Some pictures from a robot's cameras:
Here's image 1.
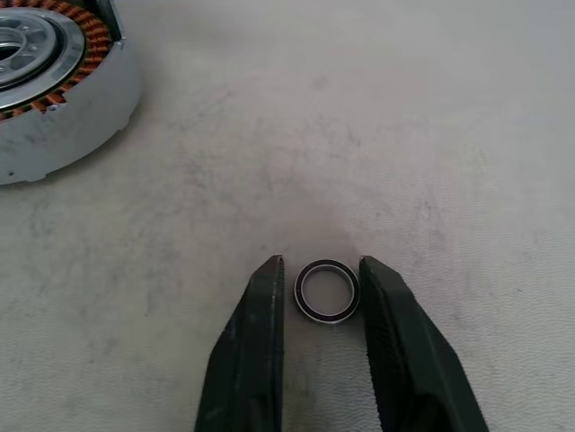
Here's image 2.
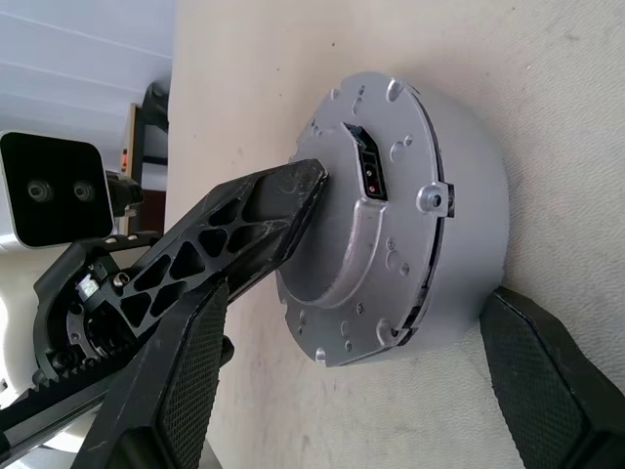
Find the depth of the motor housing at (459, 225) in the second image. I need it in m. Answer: approximately 0.088m
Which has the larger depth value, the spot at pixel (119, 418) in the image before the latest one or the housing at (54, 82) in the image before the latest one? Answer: the housing at (54, 82) in the image before the latest one
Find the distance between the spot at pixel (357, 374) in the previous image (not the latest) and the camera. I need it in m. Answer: approximately 0.094m
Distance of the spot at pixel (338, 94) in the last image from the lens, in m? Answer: approximately 0.130m
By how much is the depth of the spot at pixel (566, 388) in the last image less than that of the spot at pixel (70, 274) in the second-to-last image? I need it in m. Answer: 0.043m
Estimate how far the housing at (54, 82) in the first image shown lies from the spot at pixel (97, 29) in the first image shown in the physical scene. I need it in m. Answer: approximately 0.034m
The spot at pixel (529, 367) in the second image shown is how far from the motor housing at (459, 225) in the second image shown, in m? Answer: approximately 0.032m
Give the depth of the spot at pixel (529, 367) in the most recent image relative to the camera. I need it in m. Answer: approximately 0.074m
